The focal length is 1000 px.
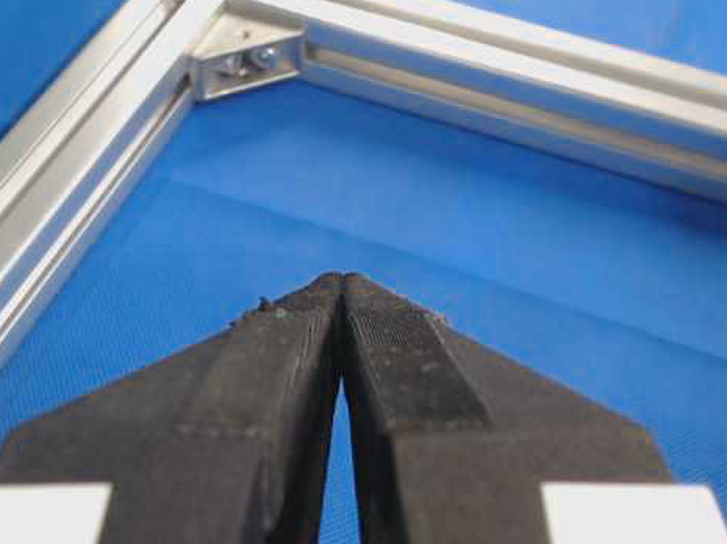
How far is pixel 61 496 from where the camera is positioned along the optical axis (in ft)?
0.226

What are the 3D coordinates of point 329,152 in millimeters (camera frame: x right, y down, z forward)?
(-12, -42, 352)

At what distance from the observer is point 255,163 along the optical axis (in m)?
0.346

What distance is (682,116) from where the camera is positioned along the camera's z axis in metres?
0.338

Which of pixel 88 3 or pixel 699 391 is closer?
pixel 699 391

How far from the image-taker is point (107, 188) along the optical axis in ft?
1.061

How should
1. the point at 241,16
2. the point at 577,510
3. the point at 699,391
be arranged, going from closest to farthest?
the point at 577,510
the point at 699,391
the point at 241,16

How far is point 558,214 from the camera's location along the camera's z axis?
1.107 feet

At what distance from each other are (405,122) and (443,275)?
0.252ft

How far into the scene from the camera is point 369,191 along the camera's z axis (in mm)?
340

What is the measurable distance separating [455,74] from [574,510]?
0.994 feet

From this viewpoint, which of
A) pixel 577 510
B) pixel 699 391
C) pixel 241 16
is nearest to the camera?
pixel 577 510

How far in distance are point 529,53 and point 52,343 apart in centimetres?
19.6

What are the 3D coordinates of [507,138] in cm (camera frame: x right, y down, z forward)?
(5.2, -4.9, 36.3)

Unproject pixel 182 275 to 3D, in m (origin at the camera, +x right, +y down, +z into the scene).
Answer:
(-0.056, 0.001, 0.308)

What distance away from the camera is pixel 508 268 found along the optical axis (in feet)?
1.046

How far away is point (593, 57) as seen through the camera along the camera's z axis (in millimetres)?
356

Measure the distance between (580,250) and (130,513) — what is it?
0.274 m

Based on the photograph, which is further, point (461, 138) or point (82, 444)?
point (461, 138)

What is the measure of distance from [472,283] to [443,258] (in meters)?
0.013

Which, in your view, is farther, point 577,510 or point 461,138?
point 461,138

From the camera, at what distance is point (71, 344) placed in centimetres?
28.7
